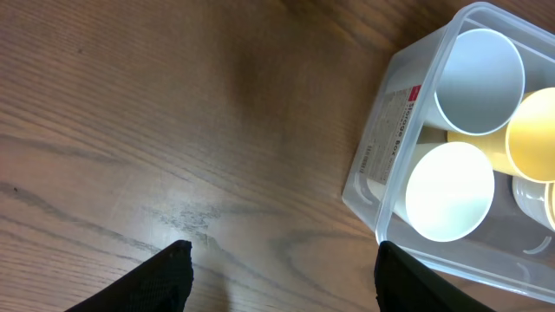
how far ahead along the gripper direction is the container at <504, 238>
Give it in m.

0.188 m

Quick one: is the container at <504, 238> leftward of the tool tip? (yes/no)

no

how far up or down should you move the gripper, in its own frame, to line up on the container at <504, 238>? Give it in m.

down by 0.163 m

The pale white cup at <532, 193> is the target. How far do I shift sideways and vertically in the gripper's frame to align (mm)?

right by 259 mm, then down by 86 mm

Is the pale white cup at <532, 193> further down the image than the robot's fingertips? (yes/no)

no

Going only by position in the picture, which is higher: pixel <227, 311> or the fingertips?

the fingertips

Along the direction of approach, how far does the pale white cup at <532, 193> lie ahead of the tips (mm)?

169 mm

